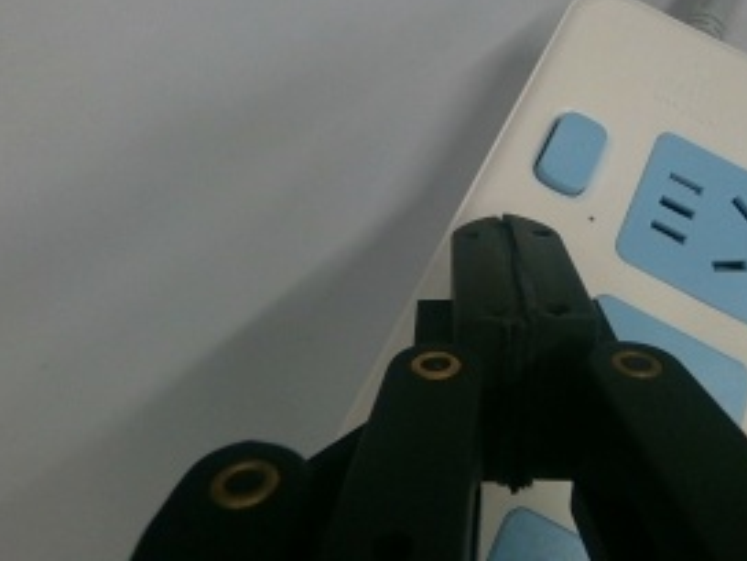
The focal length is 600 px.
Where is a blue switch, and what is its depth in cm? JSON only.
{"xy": [572, 152], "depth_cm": 12.5}
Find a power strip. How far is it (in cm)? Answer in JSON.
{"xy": [660, 152], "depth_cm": 13.0}
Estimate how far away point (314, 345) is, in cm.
13.4
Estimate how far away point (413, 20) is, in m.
0.17
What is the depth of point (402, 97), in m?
0.16
